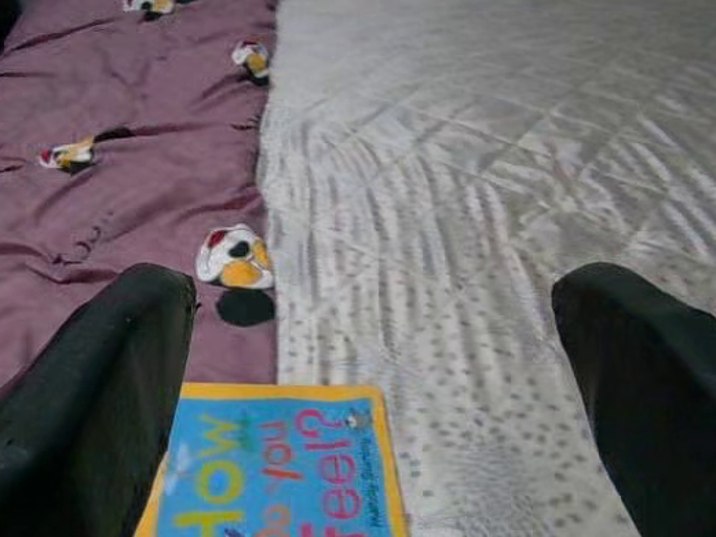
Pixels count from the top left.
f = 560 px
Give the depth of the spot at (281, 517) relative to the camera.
0.369m
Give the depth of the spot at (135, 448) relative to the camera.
0.075m
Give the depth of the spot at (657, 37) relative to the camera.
0.918m
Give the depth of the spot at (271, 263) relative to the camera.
0.558m
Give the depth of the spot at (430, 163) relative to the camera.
0.679m
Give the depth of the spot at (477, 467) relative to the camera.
0.413m
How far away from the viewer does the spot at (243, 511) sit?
0.366m
